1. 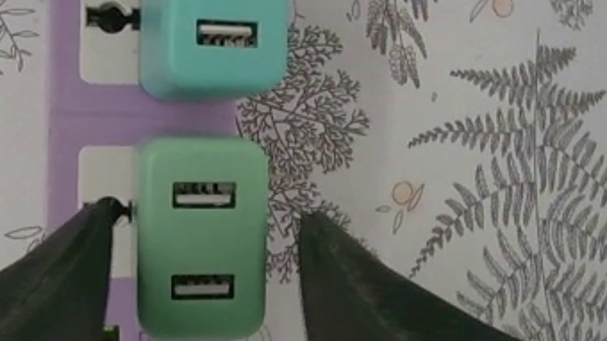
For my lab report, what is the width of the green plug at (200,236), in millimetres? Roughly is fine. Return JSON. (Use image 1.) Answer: {"result_mm": 26}
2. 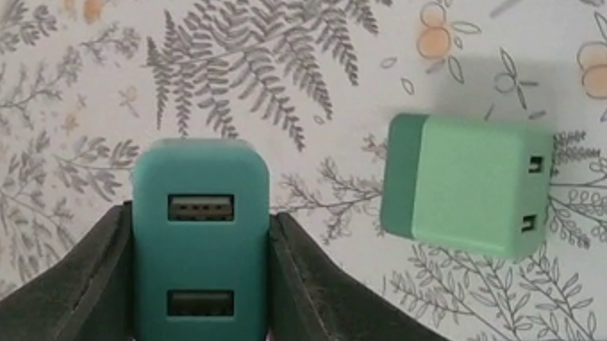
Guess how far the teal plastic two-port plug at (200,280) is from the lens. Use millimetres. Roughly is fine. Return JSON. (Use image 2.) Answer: {"result_mm": 130}
